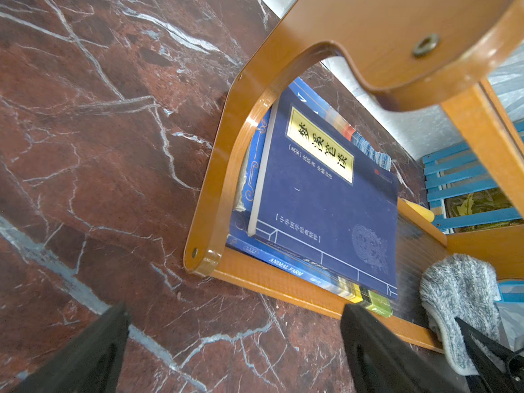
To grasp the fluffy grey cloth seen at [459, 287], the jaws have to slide right.
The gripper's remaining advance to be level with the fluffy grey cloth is 15 cm.
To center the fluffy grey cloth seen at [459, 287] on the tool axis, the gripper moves 30 cm to the right and 16 cm down.
